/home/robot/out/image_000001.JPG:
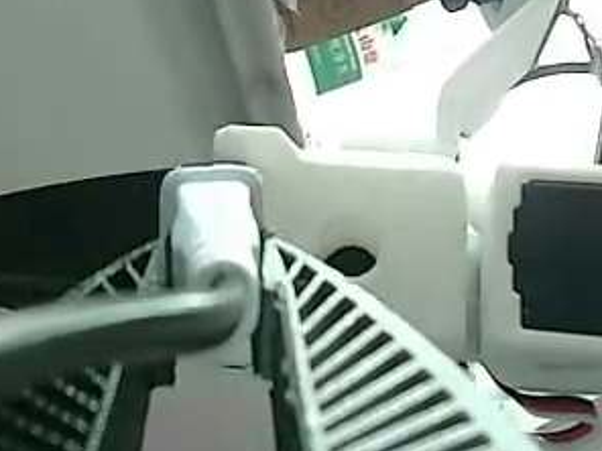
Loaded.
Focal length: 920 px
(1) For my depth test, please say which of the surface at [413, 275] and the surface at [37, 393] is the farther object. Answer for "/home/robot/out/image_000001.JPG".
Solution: The surface at [413, 275] is deeper.
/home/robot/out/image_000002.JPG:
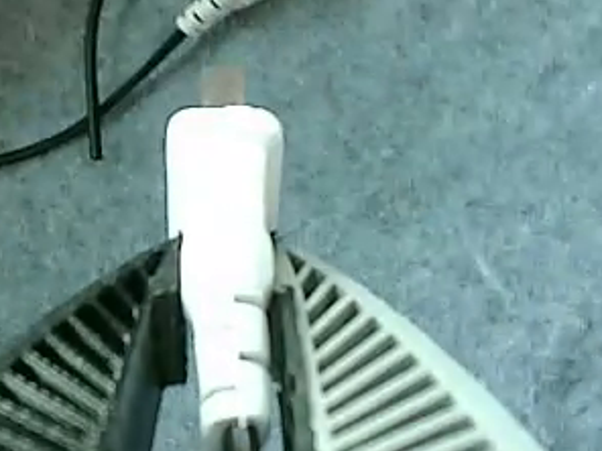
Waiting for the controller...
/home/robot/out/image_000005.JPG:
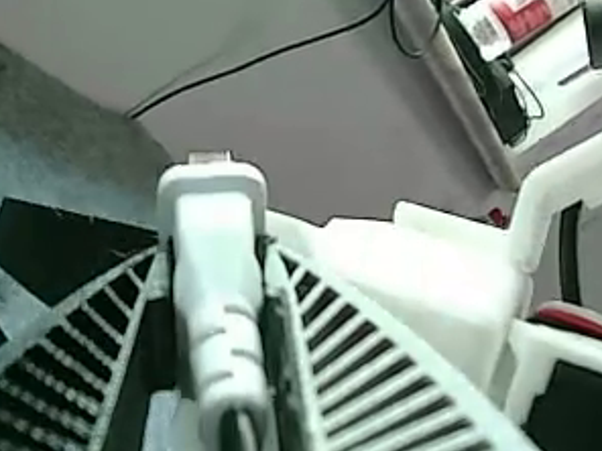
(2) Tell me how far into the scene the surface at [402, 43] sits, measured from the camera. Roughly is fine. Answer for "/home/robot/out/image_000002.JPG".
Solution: Approximately 11 in.
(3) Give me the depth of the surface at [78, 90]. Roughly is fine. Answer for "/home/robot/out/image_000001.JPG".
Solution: The surface at [78, 90] sits about 22 in away.
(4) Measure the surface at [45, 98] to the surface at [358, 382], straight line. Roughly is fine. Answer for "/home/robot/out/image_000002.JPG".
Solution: Roughly 9 in in a straight line.
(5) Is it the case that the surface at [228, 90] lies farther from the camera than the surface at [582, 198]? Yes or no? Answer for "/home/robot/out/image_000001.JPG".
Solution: yes
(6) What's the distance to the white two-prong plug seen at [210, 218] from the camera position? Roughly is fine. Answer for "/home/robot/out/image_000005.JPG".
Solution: Its depth is about 5 in.
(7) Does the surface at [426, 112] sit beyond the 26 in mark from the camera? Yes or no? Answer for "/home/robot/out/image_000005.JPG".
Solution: yes
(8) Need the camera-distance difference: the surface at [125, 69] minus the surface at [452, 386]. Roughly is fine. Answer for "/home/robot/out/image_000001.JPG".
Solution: I'd say 18 in.
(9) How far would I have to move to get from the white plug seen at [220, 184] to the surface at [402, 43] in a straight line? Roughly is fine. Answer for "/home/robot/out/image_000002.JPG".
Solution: ~6 in
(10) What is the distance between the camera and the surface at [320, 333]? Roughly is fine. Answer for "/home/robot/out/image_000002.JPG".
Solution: Depth: 4 in.
